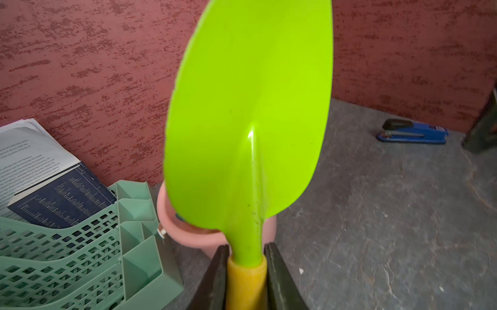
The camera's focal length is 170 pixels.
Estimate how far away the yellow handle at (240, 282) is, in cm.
7.2
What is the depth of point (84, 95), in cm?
42.0
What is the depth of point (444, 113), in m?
0.534
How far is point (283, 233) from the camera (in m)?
0.395
